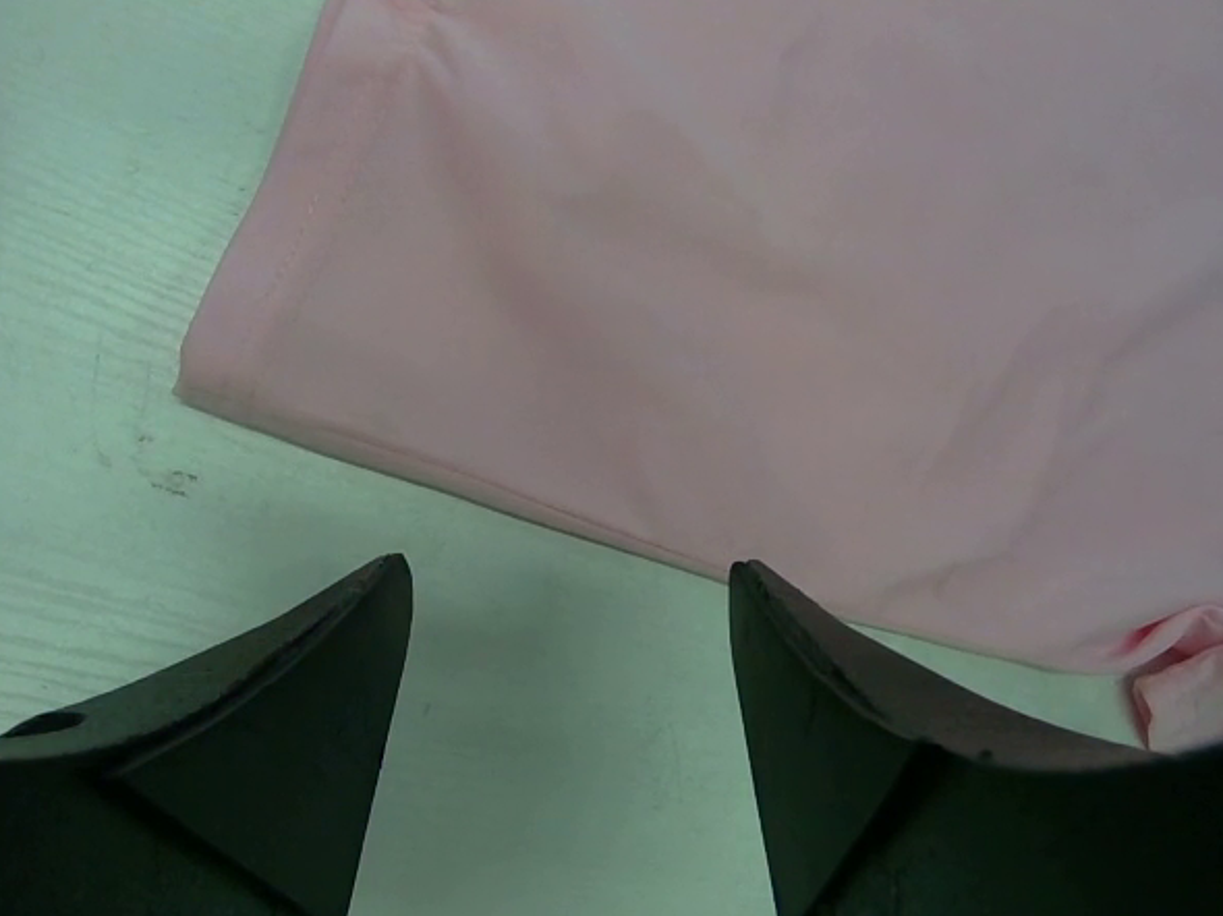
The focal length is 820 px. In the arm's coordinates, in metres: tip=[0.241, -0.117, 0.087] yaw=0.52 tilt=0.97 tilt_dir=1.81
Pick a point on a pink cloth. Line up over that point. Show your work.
Pink cloth: pixel (855, 282)
Where the gripper would land: (482, 551)
Gap right in the image ≈ 0.116 m
Gap up in the image ≈ 0.082 m
Image right, in the arm's axes = (cos(yaw), sin(yaw)) = (cos(0.52), sin(0.52)) = (0.868, 0.497)
Image up, in the arm's axes = (-sin(yaw), cos(yaw)) = (-0.497, 0.868)
Move = gap right · image right + gap up · image up = 0.116 · (0.868, 0.497) + 0.082 · (-0.497, 0.868) = (0.060, 0.129) m
Target = tip + move = (0.241, -0.117) + (0.060, 0.129) = (0.301, 0.012) m
Distance to move = √(0.060² + 0.129²) = 0.142 m
Lined up before moving (within 0.02 m)? 0.142 ≥ 0.02, so no
